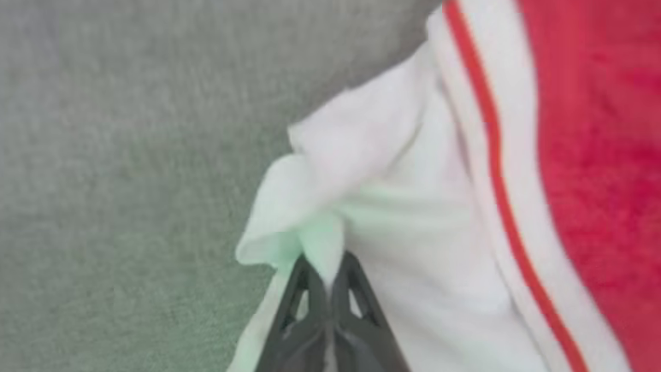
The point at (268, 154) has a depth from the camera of 13 centimeters.
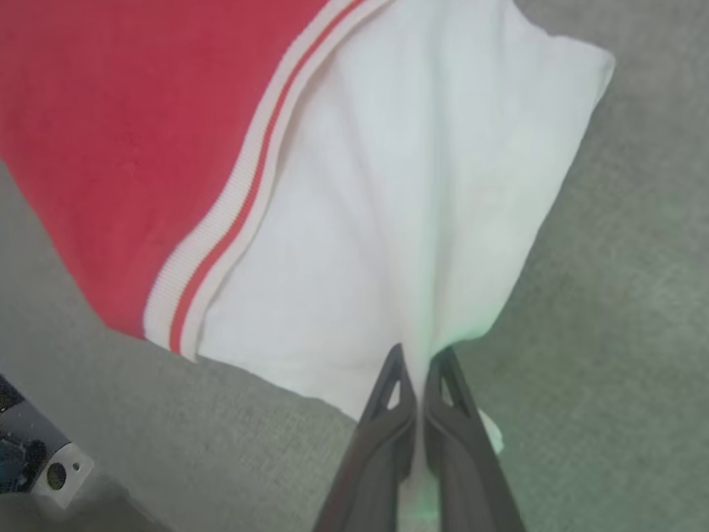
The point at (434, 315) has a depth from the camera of 11 centimeters.
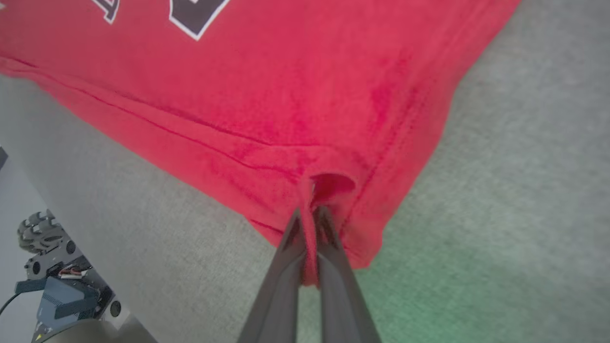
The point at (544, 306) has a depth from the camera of 10 centimeters.
